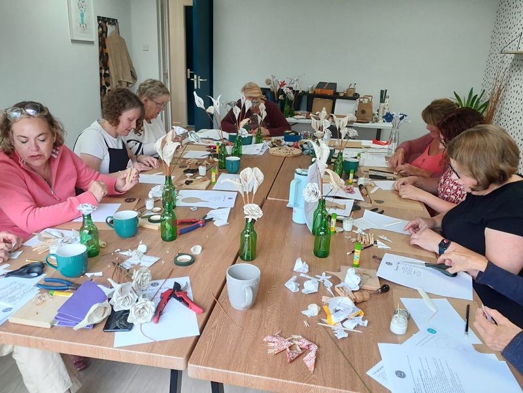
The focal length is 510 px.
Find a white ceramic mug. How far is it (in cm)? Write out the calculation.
Position in the image: (242, 285)
Opposite edges: (240, 310), (244, 263)
Apparent span = √((244 − 240)² + (310 − 263)²) = 47 px
Real span ≈ 11.8 cm
Distance from the camera = focal length × real span ÷ apparent span = 510 × 11.8 ÷ 47 = 128.0 cm
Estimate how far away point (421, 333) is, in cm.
125.5
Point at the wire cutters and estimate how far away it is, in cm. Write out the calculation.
Position in the image: (177, 297)
Opposite edges: (156, 306), (189, 299)
Apparent span = √((189 − 156)² + (306 − 299)²) = 34 px
Real span ≈ 8.8 cm
Distance from the camera = focal length × real span ÷ apparent span = 510 × 8.8 ÷ 34 = 132.0 cm
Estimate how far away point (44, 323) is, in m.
1.212
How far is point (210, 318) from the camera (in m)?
1.267
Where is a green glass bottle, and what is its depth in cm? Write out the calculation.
Position in the image: (89, 236)
Opposite edges: (85, 214), (93, 256)
Apparent span = √((93 − 85)² + (256 − 214)²) = 43 px
Real span ≈ 12.6 cm
Distance from the camera = focal length × real span ÷ apparent span = 510 × 12.6 ÷ 43 = 149.4 cm
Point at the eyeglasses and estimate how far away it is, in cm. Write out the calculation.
Position in the image: (25, 110)
Opposite edges: (4, 112), (46, 108)
Apparent span = √((46 − 4)² + (112 − 108)²) = 42 px
Real span ≈ 14.3 cm
Distance from the camera = focal length × real span ÷ apparent span = 510 × 14.3 ÷ 42 = 173.6 cm
